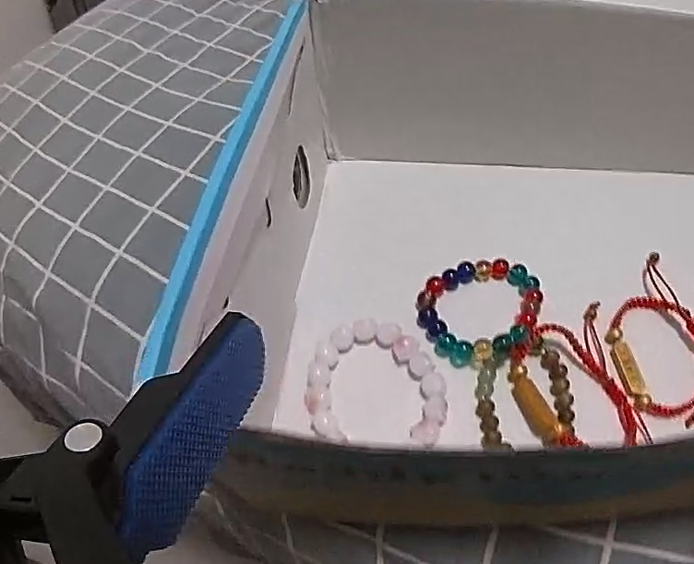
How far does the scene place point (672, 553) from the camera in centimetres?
19.7

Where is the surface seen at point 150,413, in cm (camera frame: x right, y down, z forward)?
(-3.2, 2.2, 8.7)

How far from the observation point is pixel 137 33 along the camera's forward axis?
48.6cm

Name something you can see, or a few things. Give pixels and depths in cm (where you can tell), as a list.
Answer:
- gold tube (532, 402): 24.6 cm
- thin red cord bracelet (656, 357)
- white cardboard box (568, 76): 28.4 cm

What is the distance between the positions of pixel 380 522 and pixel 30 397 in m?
0.323

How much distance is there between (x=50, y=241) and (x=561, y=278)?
320 millimetres

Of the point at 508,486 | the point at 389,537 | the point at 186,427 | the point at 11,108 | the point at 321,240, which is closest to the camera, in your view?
the point at 186,427

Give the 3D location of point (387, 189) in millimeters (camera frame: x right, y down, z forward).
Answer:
(24, -56, 341)

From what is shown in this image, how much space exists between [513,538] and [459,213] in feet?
0.607

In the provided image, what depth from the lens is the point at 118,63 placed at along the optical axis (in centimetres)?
45.7

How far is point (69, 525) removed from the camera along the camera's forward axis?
0.212ft

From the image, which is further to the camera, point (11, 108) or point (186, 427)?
point (11, 108)

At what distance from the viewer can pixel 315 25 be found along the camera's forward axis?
28.3cm

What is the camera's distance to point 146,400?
9.0cm

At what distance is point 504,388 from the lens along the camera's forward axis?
25.7 cm

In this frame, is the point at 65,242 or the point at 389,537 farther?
the point at 65,242

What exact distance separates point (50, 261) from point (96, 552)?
1.052ft

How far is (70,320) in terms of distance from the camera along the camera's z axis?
31.5 centimetres
